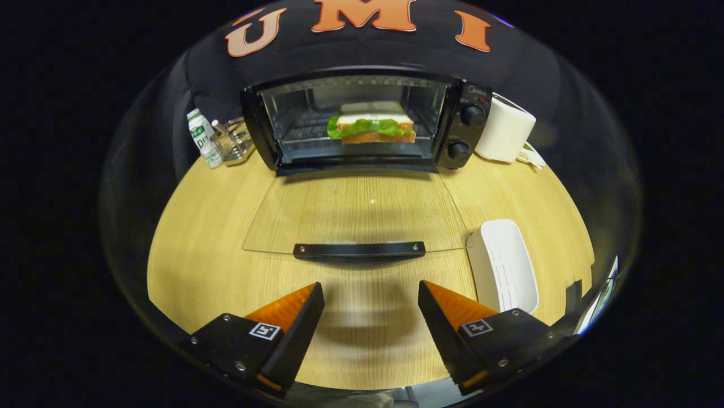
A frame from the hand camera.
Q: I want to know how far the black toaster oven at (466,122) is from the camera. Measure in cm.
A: 18.7 cm
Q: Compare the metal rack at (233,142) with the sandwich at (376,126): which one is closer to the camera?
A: the sandwich
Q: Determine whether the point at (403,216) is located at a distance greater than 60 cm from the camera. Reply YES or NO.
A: NO
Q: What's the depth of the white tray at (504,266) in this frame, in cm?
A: 14.8 cm
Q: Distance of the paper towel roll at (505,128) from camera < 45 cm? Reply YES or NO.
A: YES
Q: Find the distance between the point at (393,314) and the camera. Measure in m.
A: 0.161 m
